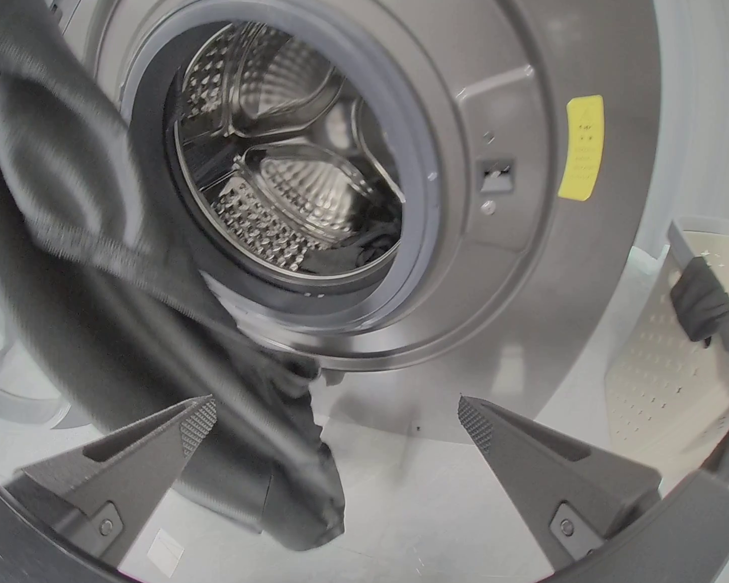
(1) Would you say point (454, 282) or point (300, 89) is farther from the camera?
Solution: point (300, 89)
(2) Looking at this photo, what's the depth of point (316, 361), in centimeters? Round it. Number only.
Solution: 35
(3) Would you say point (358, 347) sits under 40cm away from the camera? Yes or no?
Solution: Yes
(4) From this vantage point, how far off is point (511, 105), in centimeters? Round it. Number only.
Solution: 11
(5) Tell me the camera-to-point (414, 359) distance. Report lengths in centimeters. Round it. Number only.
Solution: 29
